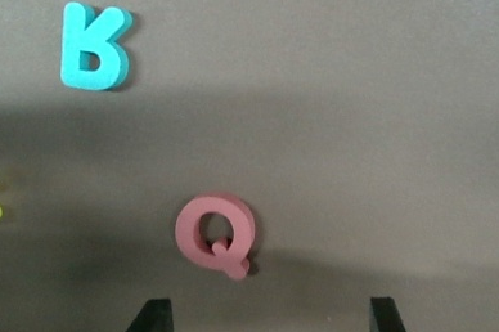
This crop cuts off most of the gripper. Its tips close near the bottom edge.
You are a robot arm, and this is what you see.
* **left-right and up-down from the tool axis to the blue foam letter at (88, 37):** 2.9 in to the left / 3.7 in up
